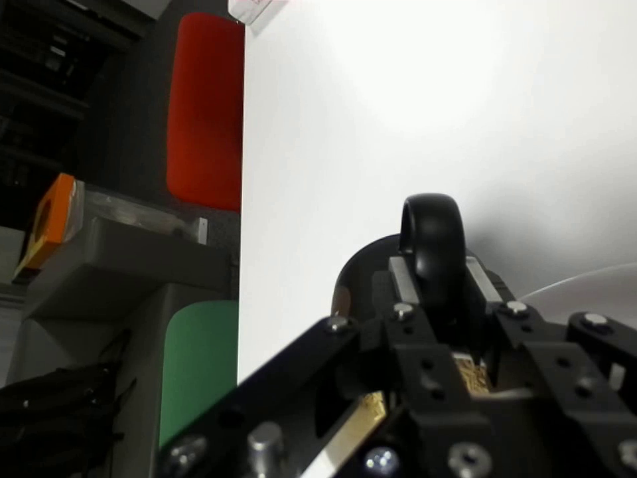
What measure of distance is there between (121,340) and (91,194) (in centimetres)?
69.8

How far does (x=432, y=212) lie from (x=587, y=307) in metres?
0.134

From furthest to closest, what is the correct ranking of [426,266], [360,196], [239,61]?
1. [239,61]
2. [360,196]
3. [426,266]

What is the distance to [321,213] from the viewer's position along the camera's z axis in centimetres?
46.8

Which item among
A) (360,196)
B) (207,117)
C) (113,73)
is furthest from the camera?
(113,73)

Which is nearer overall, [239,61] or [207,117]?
[207,117]

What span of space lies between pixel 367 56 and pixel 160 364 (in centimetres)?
120.4

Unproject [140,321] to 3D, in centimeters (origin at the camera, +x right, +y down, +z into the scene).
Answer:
(-61.4, 28.6, 161.6)

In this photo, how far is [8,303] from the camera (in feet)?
7.348

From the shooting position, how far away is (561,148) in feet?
0.950

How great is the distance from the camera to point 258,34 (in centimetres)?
69.9

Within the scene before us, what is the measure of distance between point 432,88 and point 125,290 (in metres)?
1.429

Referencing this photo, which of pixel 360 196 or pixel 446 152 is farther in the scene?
pixel 360 196

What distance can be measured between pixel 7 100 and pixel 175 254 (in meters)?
4.940

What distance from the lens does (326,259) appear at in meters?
0.442

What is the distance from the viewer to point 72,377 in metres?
1.628

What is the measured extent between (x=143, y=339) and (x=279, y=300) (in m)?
1.225

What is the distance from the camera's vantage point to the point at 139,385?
4.859 feet

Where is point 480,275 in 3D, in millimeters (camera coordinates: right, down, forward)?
(54, 12, 148)

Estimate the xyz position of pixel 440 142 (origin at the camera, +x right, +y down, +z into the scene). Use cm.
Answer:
(10.1, -8.0, 36.9)

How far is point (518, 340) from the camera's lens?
0.110 m

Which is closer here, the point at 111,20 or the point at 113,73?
the point at 111,20

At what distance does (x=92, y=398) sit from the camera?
1.590m
